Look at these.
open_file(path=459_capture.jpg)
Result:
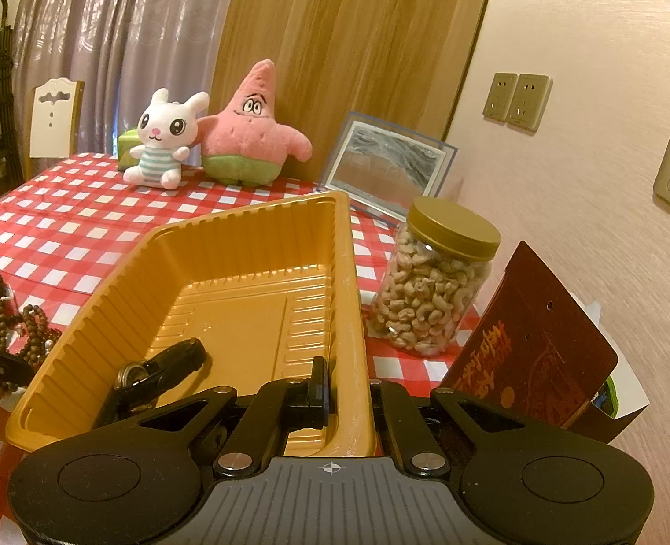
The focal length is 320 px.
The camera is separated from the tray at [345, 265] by 16.6 centimeters.
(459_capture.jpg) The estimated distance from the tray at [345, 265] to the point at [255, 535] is 13.8 centimeters.
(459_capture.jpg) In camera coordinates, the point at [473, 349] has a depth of 19.9 centimeters.
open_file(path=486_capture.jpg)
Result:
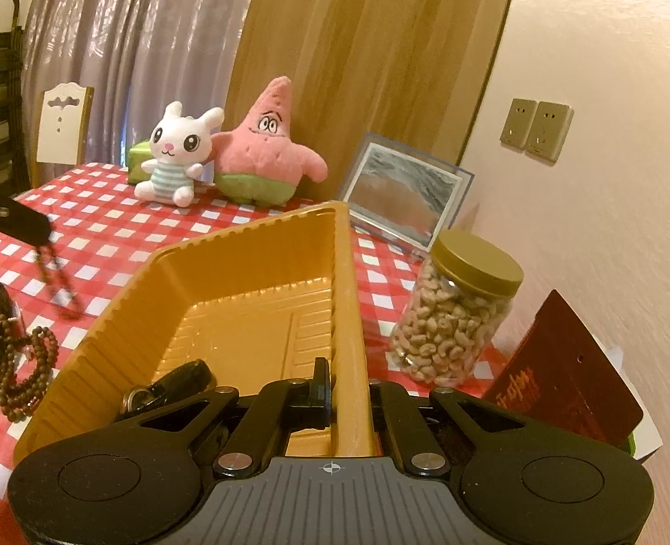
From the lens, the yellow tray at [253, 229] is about 26.9 centimeters away.
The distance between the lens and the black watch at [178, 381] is 17.1 centimeters.
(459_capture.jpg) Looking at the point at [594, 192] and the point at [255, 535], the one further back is the point at [594, 192].
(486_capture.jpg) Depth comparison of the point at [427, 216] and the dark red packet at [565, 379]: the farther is the point at [427, 216].
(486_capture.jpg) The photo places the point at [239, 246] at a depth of 27.3 centimeters.
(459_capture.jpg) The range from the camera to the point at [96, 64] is 106.1 centimeters.
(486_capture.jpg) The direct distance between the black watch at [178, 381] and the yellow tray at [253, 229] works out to 14.2 centimeters.
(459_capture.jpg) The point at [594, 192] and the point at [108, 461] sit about 37.7 centimeters from each other.
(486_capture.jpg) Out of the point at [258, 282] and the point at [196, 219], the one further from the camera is the point at [196, 219].
